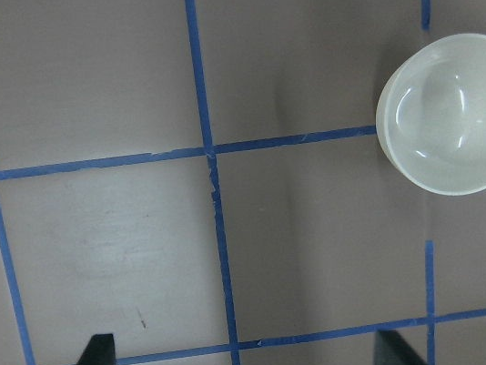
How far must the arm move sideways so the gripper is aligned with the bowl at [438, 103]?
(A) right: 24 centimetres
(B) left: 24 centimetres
(A)
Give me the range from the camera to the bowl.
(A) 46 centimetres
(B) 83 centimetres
(A)
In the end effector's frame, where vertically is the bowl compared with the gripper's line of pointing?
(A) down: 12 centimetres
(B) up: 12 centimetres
(B)
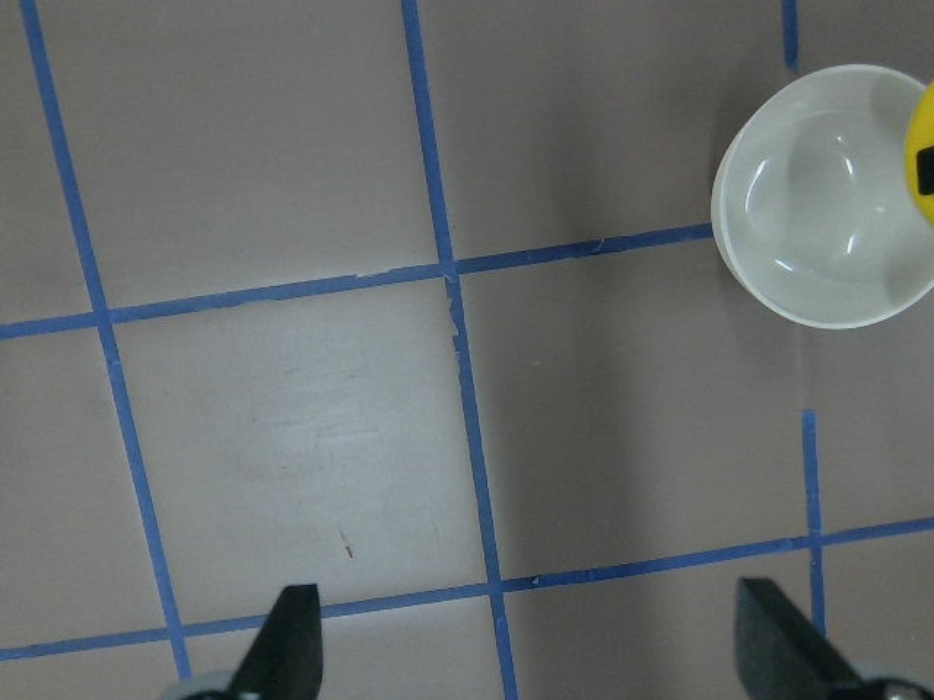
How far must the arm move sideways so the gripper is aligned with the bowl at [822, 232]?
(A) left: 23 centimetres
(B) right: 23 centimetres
(B)
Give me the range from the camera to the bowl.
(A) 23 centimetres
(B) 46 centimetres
(B)
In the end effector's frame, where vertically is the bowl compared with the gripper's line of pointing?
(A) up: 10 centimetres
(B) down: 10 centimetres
(A)
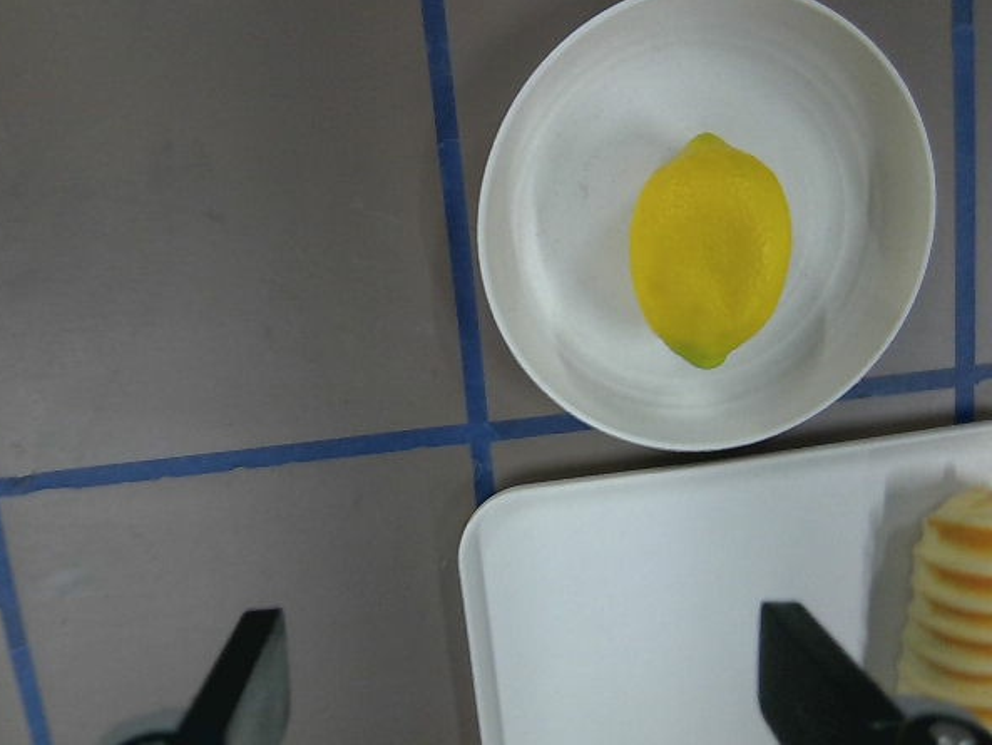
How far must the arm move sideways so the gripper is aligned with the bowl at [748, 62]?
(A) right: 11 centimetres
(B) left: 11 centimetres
(A)
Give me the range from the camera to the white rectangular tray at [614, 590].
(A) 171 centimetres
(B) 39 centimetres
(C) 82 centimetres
(B)
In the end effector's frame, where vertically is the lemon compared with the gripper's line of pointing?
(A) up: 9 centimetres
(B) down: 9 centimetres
(A)
